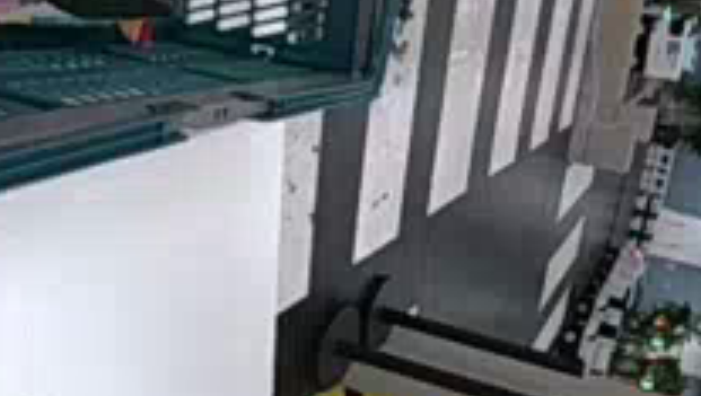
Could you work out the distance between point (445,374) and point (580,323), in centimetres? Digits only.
738.8
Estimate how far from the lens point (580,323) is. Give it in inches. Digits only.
367.3
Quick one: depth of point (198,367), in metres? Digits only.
0.639
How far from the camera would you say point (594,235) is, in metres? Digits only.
10.283
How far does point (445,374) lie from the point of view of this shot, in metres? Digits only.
2.532
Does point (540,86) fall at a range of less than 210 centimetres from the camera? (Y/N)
N
